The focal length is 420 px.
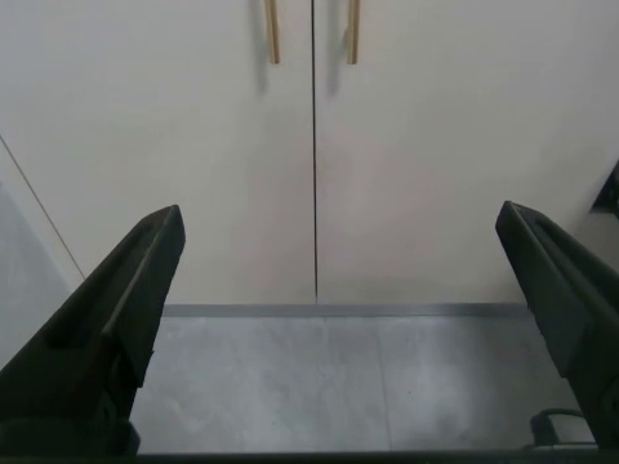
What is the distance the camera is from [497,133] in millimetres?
532

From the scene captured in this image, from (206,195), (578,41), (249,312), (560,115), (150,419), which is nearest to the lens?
(578,41)

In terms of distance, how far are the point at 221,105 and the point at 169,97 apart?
0.062 m

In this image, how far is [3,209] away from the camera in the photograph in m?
0.603

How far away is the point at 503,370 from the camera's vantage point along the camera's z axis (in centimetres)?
79.4

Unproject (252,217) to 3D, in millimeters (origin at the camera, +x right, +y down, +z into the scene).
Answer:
(-88, -23, 638)

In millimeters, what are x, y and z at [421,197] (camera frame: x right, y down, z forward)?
(160, -50, 607)

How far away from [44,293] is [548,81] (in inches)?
31.18

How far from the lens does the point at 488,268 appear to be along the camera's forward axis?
0.708 meters

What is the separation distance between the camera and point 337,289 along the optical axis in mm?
754

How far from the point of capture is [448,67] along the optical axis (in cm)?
47.4

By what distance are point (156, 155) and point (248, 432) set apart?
49.1 cm

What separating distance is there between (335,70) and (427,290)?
43.7 cm

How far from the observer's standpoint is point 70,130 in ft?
1.767

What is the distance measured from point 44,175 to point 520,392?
866 millimetres

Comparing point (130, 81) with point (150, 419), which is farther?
point (150, 419)

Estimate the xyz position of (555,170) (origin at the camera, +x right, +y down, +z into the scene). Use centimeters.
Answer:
(33.5, -8.4, 57.0)

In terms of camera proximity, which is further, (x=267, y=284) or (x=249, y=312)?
(x=249, y=312)

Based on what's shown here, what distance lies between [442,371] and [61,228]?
28.09 inches

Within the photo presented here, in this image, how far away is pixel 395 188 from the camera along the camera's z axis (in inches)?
23.42

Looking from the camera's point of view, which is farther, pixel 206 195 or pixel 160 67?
pixel 206 195

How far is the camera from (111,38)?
1.501 feet

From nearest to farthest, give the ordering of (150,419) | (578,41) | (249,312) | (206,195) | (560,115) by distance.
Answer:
1. (578,41)
2. (560,115)
3. (206,195)
4. (150,419)
5. (249,312)
